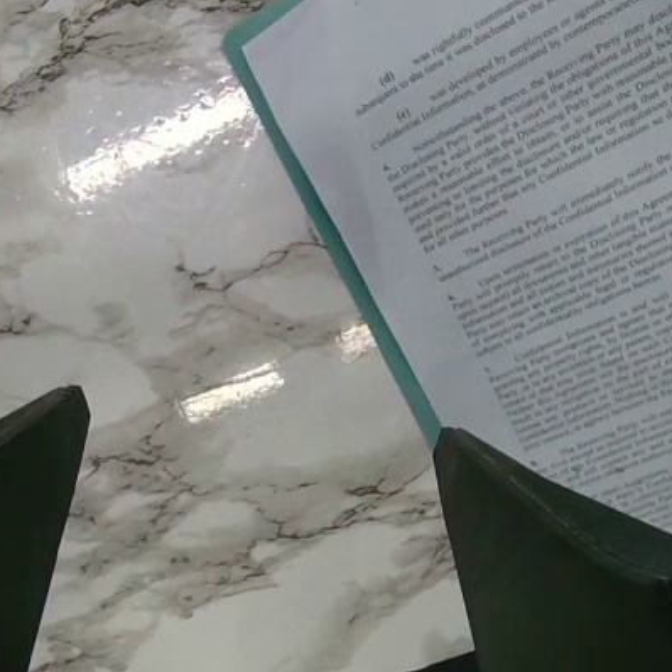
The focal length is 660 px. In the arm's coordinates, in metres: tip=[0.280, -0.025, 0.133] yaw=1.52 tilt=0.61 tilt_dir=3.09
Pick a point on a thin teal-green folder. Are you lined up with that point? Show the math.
Thin teal-green folder: at (264, 19)
Where the gripper would land if lowered straight down: (264, 325)
Error right in the image ~ 0.001 m
Error up in the image ~ 0.111 m
Image right, in the arm's axes = (cos(yaw), sin(yaw)) = (cos(1.52), sin(1.52)) = (0.051, 0.999)
Image up, in the arm's axes = (-sin(yaw), cos(yaw)) = (-0.999, 0.051)
Move = error right * image right + error up * image up = 0.001 * (0.051, 0.999) + 0.111 * (-0.999, 0.051) = (-0.111, 0.007) m
New position = tip + move = (0.280, -0.025) + (-0.111, 0.007) = (0.169, -0.018) m
Distance to move = sqrt((-0.111)**2 + 0.007**2) = 0.111 m
Lined up (within 0.02 m)? 0.111 >= 0.02, so no
